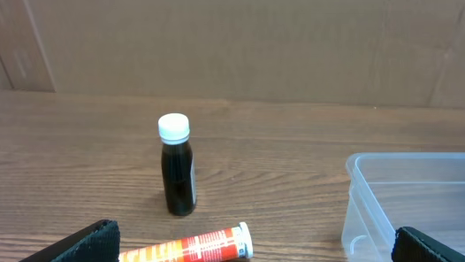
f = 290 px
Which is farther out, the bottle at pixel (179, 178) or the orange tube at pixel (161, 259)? bottle
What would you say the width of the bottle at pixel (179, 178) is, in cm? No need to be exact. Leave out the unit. 3
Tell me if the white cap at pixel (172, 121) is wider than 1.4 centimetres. Yep
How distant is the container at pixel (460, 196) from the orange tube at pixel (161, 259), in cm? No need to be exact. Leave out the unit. 30
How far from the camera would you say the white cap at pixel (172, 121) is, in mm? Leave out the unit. 284
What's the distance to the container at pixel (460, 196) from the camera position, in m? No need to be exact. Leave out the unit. 0.29
